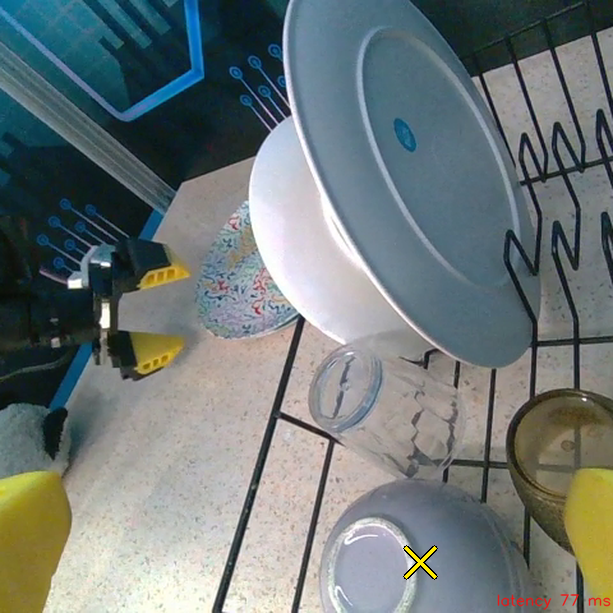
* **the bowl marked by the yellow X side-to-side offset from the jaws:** right by 5 centimetres
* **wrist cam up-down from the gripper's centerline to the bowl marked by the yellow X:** down by 14 centimetres
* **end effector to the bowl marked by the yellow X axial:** 9 centimetres
